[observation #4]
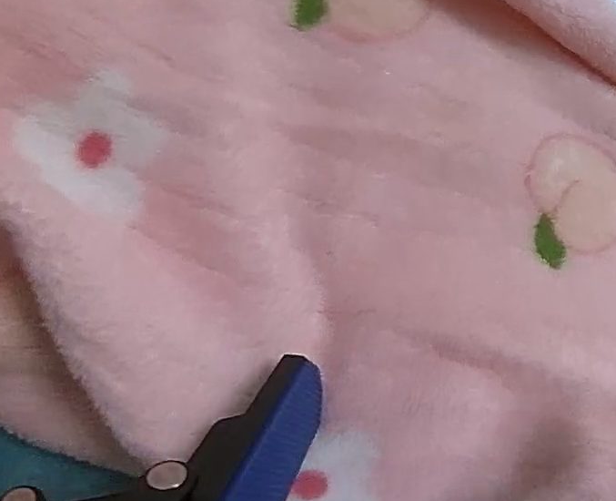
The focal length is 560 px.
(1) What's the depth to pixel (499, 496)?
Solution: About 123mm
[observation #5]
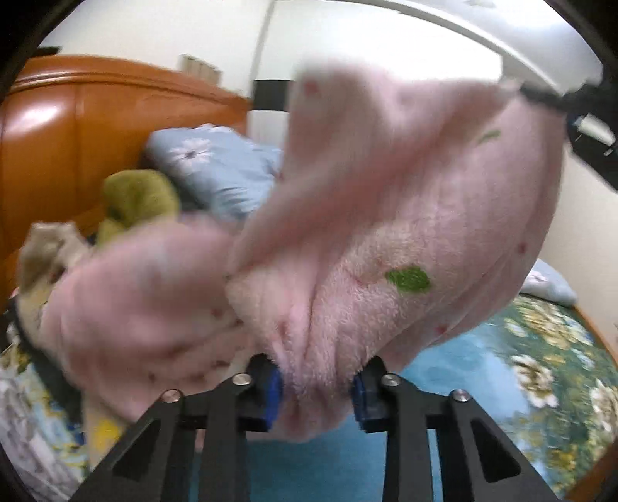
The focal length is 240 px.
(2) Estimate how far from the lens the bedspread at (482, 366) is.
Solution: About 330mm
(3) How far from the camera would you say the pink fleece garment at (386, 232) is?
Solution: About 82mm
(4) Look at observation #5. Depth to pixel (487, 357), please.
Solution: About 352mm
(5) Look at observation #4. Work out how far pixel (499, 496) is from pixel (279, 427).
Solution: About 63mm
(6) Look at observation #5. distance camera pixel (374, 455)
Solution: About 205mm
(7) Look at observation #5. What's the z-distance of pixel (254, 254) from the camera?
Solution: About 96mm
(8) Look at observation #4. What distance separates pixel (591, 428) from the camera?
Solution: About 129mm
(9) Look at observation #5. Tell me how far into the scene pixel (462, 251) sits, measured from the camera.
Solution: About 72mm
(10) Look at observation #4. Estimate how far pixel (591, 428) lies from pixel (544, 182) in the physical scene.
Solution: About 74mm
